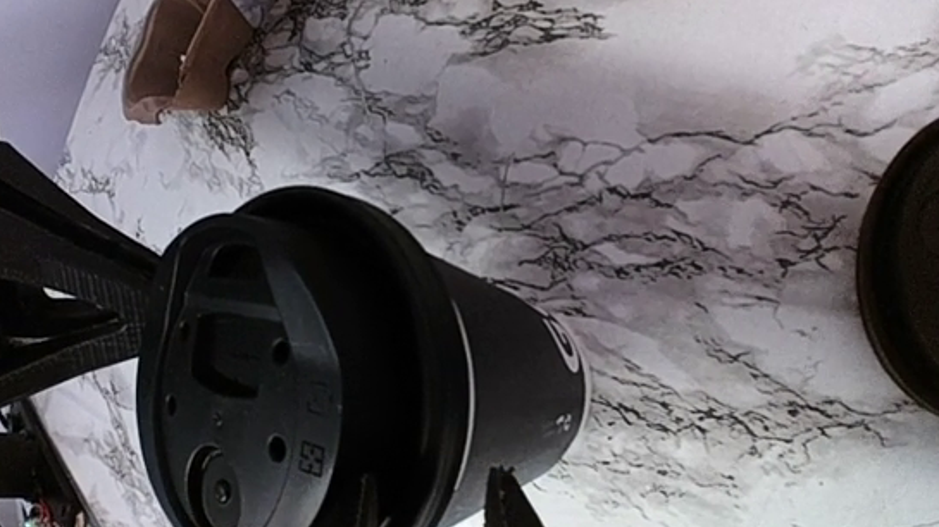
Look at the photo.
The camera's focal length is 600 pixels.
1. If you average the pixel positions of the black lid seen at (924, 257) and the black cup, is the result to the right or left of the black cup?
Right
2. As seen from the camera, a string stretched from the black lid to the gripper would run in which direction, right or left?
Left
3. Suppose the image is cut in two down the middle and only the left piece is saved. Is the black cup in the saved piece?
Yes
